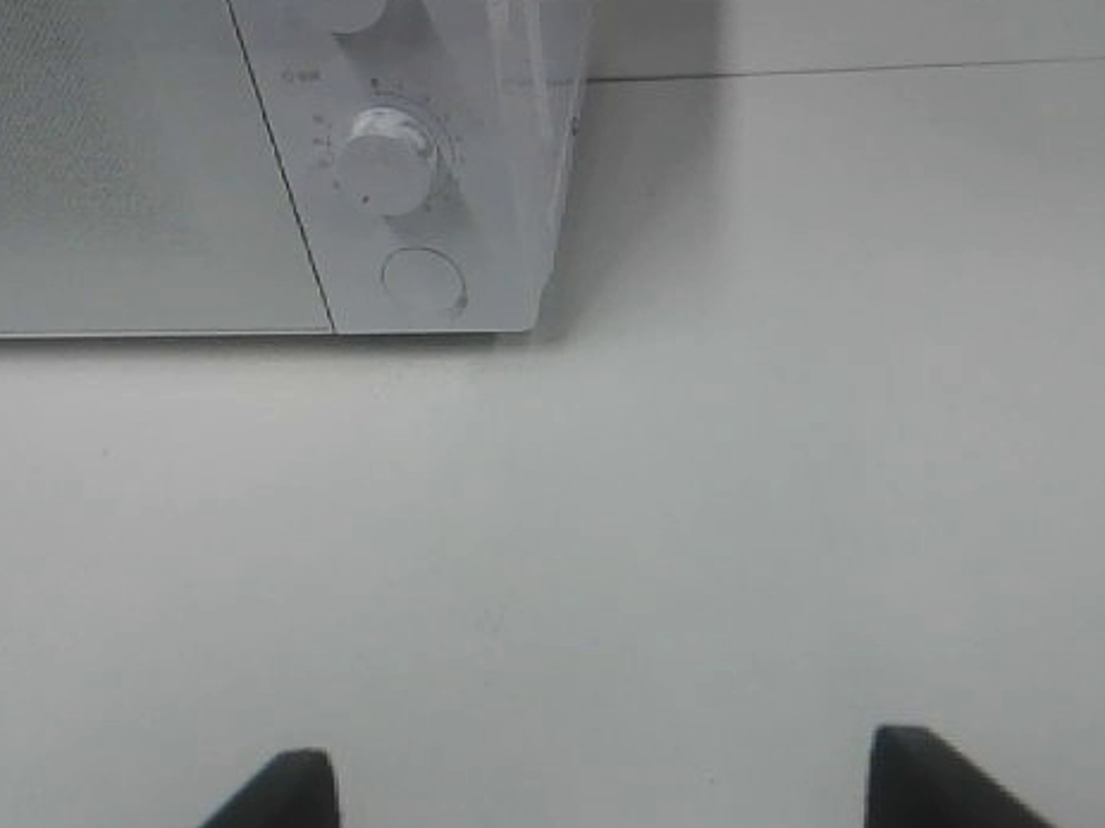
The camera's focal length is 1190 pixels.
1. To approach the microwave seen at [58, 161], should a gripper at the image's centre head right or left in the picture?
left
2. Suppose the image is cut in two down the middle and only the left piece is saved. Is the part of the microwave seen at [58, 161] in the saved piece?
yes
